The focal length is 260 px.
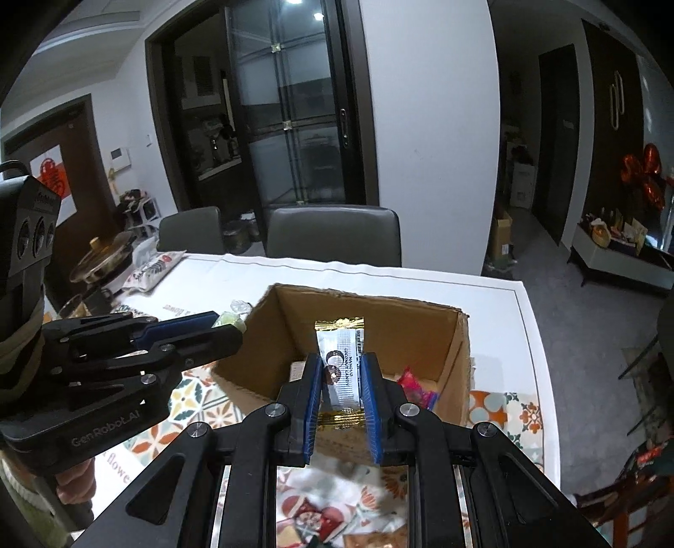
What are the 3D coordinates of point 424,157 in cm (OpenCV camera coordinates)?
(39.6, -62.9, 107.4)

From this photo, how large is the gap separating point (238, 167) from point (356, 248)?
221.6cm

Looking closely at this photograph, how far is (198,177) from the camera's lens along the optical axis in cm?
180.4

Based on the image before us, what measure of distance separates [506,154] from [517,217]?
91.2 cm

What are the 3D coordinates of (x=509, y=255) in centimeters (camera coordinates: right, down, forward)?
(102.2, -21.1, 132.5)

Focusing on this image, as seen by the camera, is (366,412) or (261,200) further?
(261,200)

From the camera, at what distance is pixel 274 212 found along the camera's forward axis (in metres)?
0.708

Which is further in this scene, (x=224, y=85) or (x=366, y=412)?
(x=224, y=85)

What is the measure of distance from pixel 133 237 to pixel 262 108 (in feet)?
3.451

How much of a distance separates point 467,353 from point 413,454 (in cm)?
17.7

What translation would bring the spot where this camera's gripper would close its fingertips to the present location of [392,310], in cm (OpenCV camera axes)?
(5.6, -1.5, 15.5)

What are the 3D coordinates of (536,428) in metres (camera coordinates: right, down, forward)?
(0.281, 0.197, 0.254)

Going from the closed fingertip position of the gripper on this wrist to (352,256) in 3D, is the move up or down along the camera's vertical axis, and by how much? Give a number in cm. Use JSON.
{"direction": "up", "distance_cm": 12.2}

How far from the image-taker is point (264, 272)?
25.49 inches

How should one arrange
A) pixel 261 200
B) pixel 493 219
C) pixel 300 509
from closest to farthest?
pixel 300 509
pixel 493 219
pixel 261 200

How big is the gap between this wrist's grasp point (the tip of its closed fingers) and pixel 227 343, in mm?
65

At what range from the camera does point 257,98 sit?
1.162 meters

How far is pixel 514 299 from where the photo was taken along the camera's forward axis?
467 millimetres

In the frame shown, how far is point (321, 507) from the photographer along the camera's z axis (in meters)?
0.229

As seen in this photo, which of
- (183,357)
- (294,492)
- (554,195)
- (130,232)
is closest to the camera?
(183,357)

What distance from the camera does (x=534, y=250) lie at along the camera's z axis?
1904 mm

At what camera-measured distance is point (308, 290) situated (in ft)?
1.027

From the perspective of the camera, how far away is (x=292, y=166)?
1411mm

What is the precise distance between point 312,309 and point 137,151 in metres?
2.335

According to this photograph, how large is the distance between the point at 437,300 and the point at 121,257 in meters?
0.994

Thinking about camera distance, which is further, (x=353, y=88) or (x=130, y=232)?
(x=353, y=88)

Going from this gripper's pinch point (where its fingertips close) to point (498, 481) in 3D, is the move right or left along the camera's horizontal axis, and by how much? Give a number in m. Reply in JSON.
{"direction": "right", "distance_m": 0.039}
